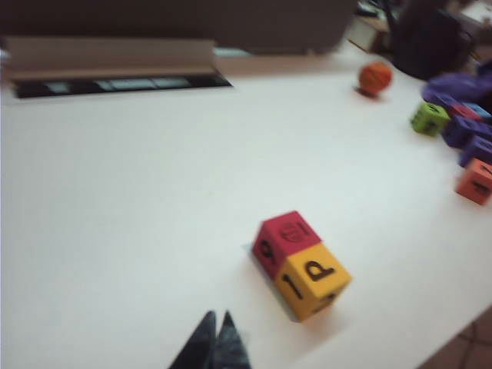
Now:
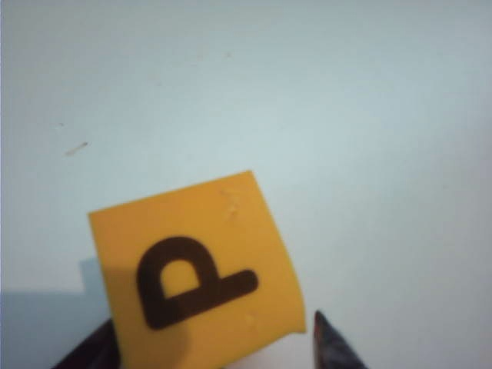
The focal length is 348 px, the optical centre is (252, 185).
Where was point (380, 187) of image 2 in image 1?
[346, 210]
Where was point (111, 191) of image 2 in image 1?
[229, 213]
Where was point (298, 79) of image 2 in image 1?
[296, 168]
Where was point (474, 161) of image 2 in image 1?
[390, 199]
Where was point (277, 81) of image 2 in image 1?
[287, 169]
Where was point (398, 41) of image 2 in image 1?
[341, 149]
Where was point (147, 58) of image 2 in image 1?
[227, 163]
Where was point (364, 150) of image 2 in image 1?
[335, 195]
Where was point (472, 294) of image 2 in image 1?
[399, 251]
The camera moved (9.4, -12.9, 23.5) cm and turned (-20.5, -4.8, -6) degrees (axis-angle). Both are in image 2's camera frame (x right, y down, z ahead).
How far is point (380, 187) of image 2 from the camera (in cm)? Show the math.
In image 1: (346, 210)
Lens distortion: small
Corrected for the turn = (346, 210) rotated by (20.5, 4.8, 6) degrees = (386, 94)
Parallax in y = 94 - 187 = -93 px
Pixels from centre = 94 - 185 = -91 px
Depth = (focal length · move down - pixels from centre · move ahead) / parallax = (348 · (-12.9) - (-91) · 23.5) / (-93) = (-4489.2 - (-2138.5)) / (-93) = -2350.7 / (-93) = 25.3 cm
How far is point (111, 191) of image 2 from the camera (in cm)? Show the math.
In image 1: (229, 213)
Lens distortion: small
Corrected for the turn = (229, 213) rotated by (20.5, 4.8, 6) degrees = (262, 85)
Parallax in x = 262 - 111 = 151 px
Pixels from centre = 262 - 252 = 10 px
Depth = (focal length · move right - pixels from centre · move ahead) / parallax = (348 · 9.4 - 10 · 23.5) / 151 = (3271.2 - 235) / 151 = 3036.2 / 151 = 20.1 cm
